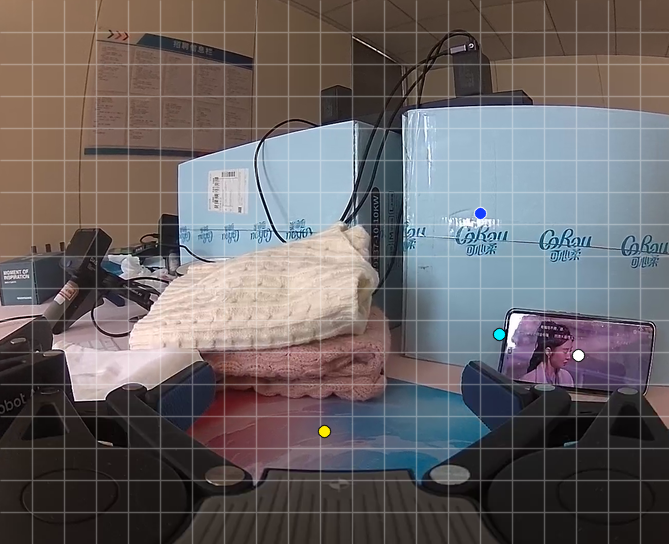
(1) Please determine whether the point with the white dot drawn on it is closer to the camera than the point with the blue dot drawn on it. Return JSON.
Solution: {"result": true}
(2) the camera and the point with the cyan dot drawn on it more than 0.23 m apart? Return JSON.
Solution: {"result": true}
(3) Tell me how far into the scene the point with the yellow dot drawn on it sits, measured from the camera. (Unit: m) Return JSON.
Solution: {"result_m": 0.279}
